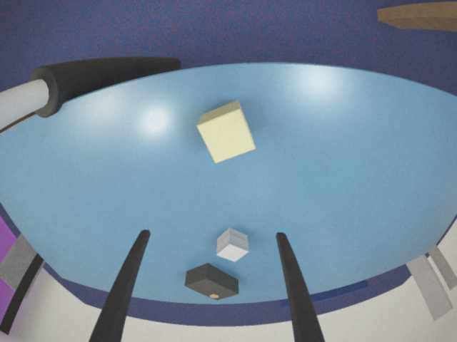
Query: In the gripper frame, where vertically is the block at column 226, row 132 compared with the gripper's line of pointing?
Result: 27 millimeters up
Query: I need to line up with the block at column 226, row 132. How far sideways?
Result: 9 millimeters right
Query: What's the straight-line gap from fingertip to the spot at pixel column 295, row 214?
Result: Approx. 265 millimeters
Query: Would the gripper have to move left or right to meet the box at column 211, row 281?
Result: Left
Query: Fingertips to the cube at column 232, row 244: how far?
Result: Approx. 224 millimeters
